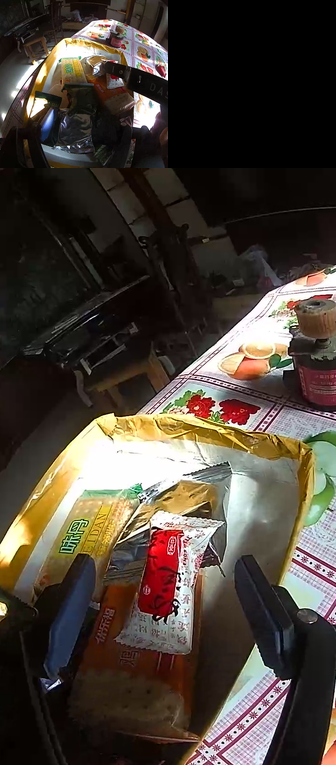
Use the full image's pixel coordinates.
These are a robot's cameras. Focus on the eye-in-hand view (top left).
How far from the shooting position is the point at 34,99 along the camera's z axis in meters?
0.123

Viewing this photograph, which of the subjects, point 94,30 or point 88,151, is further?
point 94,30

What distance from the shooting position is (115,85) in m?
0.144

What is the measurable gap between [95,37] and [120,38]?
114mm

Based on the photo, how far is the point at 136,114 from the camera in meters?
0.157

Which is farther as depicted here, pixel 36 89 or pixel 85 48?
pixel 85 48

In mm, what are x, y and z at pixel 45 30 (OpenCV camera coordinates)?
(-670, -977, 1084)

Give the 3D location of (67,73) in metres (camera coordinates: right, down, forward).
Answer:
(-0.034, -0.022, 0.161)

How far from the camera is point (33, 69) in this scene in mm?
1206

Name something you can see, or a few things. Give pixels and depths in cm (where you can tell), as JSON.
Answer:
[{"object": "wooden stool", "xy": [34, 47], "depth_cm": 135.1}, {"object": "yellow-green cracker packet", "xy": [72, 71], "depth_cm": 16.7}, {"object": "yellow-rimmed tray", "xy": [92, 44], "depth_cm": 22.0}, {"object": "wooden cap", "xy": [120, 29], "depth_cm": 21.6}, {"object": "red wrapped snack", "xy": [161, 68]}]

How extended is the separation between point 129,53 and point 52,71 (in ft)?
0.976

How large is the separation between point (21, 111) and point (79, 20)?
2.288 meters

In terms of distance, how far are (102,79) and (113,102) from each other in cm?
5.5

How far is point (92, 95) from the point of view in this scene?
14.1 centimetres

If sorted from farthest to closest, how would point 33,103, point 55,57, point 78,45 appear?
point 78,45, point 55,57, point 33,103

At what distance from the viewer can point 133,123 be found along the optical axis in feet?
0.478

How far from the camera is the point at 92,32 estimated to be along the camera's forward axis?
33.6 centimetres

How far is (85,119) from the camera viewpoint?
127mm
